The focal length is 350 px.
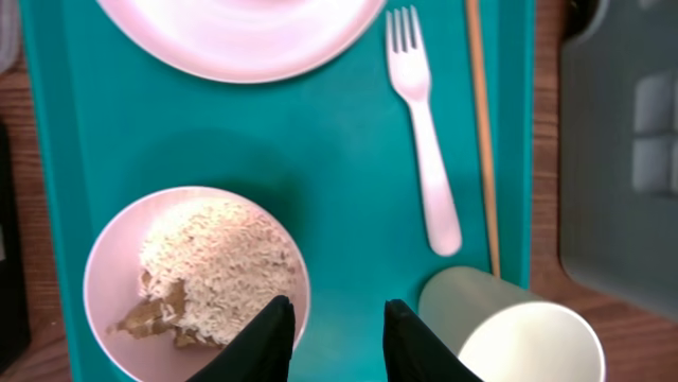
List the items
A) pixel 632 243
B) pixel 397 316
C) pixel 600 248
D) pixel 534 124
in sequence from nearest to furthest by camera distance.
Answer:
pixel 397 316 < pixel 632 243 < pixel 600 248 < pixel 534 124

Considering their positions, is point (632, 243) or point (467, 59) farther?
point (467, 59)

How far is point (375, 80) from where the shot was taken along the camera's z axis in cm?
22.8

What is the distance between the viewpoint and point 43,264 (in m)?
0.231

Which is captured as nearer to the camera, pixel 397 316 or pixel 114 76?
pixel 397 316

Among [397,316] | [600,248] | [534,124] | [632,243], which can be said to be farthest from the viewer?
[534,124]

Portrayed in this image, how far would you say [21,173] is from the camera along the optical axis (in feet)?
0.733

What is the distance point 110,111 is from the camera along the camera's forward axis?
0.221 metres

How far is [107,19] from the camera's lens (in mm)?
215

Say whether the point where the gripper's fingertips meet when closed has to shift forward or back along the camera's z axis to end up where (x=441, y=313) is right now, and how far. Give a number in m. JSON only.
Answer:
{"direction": "forward", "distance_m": 0.108}

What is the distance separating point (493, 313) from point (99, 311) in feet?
0.684

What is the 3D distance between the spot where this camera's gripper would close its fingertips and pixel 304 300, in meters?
0.106

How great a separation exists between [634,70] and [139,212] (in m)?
0.285

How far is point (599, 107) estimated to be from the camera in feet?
0.687

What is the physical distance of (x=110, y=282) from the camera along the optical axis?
0.196 m

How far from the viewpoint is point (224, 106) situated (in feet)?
0.738

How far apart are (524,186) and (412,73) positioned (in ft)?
0.347

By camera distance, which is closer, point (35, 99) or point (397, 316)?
point (397, 316)

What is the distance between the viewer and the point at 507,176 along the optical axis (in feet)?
0.773

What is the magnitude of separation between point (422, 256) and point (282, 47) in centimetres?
16.9

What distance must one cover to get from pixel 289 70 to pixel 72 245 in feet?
0.571

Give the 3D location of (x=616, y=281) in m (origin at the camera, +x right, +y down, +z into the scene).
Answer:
(0.169, 0.055, 0.208)

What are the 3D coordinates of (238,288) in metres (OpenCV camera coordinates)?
(-0.064, 0.060, 0.216)

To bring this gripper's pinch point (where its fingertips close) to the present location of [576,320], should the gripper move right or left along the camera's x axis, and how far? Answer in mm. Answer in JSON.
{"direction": "right", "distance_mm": 115}

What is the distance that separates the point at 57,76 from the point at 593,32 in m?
0.331

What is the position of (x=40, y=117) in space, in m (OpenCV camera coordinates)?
(-0.176, -0.044, 0.200)

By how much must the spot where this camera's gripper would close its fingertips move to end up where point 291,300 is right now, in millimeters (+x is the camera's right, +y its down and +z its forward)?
(-29, 33, 117)
